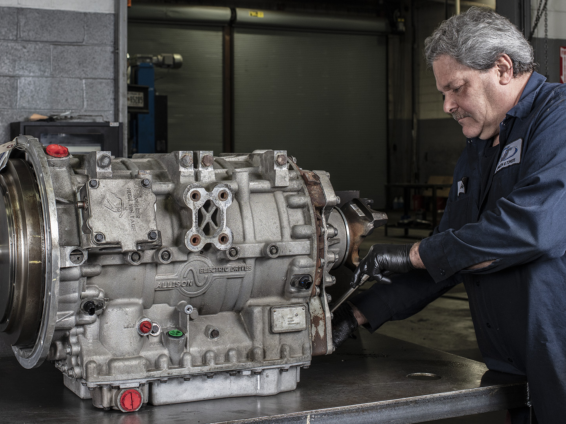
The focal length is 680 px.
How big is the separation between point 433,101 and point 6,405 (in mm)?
10312

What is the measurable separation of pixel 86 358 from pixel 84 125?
6.86ft

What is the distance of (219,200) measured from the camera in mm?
1364

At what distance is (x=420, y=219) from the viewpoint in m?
9.26

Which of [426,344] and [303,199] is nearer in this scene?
[303,199]

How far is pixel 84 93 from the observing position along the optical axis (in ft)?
11.4

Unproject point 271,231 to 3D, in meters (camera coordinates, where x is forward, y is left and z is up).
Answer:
(1.45, 0.02, -0.04)

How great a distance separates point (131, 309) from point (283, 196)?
399 mm

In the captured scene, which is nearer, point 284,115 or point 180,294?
point 180,294

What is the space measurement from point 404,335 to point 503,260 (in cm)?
321

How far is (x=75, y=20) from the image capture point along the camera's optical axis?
342 centimetres

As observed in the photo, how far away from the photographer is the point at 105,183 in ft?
4.34

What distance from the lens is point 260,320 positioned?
1.47 meters

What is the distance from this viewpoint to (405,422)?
146 cm

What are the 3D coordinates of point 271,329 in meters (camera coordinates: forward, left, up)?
(1.47, 0.03, -0.25)

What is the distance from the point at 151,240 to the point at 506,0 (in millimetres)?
3715

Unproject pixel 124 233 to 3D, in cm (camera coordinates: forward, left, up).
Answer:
(130, 30, -4)

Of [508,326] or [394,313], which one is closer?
[508,326]

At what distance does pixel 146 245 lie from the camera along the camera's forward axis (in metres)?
1.32

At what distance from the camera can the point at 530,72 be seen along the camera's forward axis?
1.56 metres

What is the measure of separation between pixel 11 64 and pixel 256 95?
750cm

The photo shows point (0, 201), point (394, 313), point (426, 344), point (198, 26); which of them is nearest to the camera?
point (0, 201)

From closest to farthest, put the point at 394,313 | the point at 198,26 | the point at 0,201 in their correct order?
the point at 0,201 → the point at 394,313 → the point at 198,26
